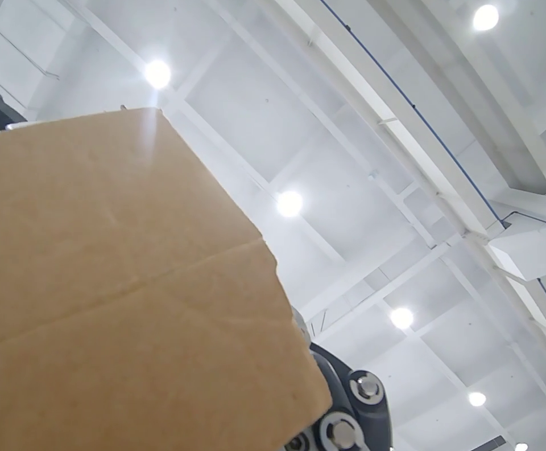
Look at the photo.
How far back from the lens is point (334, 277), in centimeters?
673.4 cm.

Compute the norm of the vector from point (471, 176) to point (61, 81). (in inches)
365.3 in.

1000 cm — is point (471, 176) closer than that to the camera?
Yes.

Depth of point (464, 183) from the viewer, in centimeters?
479.1 cm.

